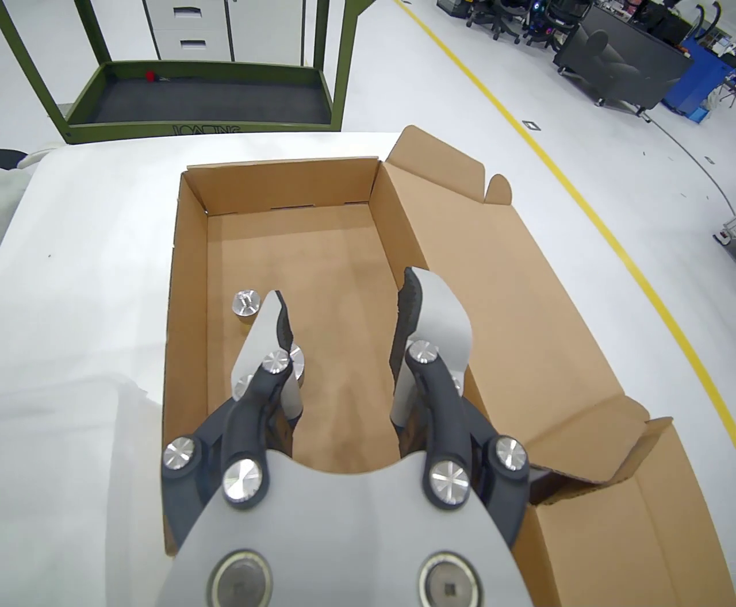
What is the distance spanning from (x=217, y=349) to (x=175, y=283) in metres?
0.072

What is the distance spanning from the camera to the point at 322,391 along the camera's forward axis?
0.821 feet

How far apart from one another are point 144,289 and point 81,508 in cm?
19.2

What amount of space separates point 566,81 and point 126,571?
13.174 ft

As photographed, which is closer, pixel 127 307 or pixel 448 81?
pixel 127 307

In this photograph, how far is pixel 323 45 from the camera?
0.806 meters

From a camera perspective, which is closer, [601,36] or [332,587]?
[332,587]

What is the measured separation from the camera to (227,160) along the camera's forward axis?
0.379 meters

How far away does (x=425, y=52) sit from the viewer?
2.176 metres

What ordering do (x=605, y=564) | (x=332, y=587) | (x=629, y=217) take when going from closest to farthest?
(x=332, y=587), (x=605, y=564), (x=629, y=217)

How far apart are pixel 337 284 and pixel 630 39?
3586 mm

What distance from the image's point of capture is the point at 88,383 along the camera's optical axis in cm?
22.9

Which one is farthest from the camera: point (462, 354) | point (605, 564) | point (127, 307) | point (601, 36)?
point (601, 36)

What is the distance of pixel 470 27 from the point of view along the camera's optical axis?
9.274ft

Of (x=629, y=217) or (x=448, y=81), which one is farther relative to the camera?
(x=448, y=81)

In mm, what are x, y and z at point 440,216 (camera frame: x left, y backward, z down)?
(-88, -315, -88)

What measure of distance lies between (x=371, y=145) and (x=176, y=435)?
445 mm

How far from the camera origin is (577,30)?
7.731ft

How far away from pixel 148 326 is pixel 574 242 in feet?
5.349

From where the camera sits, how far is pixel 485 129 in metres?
1.678

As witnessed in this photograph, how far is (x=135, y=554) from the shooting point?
0.179 m

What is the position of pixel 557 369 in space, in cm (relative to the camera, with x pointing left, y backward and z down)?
(-20.2, -27.8, 7.8)

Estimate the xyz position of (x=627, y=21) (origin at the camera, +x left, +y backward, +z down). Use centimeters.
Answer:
(-232.5, -203.4, -239.5)
